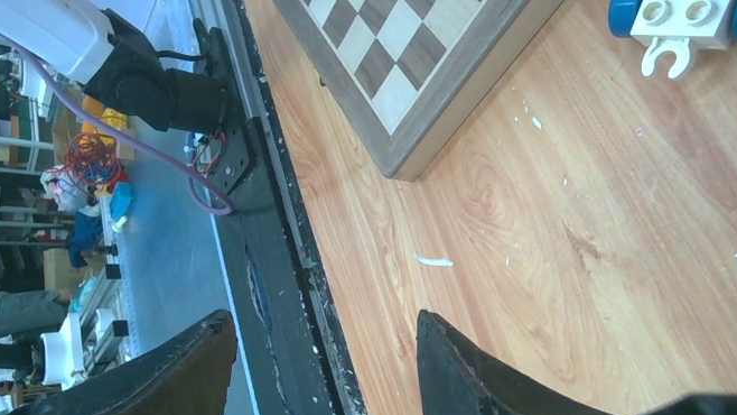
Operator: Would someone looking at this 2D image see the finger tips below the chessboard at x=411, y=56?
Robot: Yes.
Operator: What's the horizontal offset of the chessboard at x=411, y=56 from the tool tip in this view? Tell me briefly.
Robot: 0.051 metres to the right, approximately.
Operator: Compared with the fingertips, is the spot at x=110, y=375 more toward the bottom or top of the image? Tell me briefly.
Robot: The spot at x=110, y=375 is nearer the bottom of the image than the fingertips.
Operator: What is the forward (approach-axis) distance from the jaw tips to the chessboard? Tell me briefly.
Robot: Still 0.214 metres.
